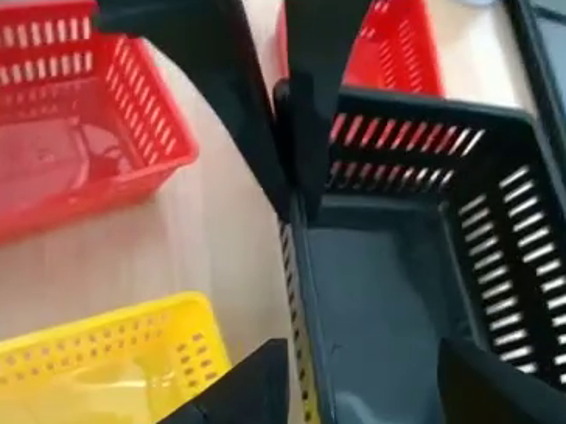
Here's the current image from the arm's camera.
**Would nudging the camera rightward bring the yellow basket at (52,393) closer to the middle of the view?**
No

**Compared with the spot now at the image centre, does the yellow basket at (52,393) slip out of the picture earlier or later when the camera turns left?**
Later

